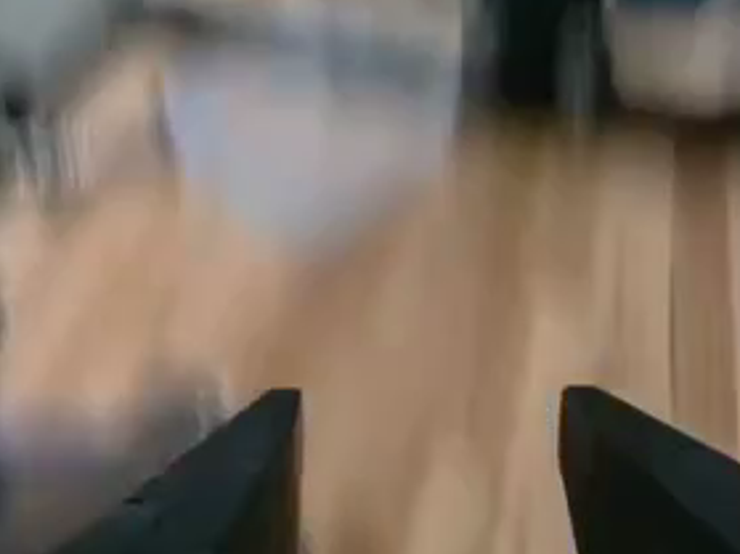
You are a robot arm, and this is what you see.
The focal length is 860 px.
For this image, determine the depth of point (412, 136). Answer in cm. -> 71.5
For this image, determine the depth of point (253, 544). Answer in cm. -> 7.5
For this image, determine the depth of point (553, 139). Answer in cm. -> 74.0
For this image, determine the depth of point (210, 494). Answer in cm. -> 7.4
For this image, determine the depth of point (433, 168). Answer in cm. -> 70.0
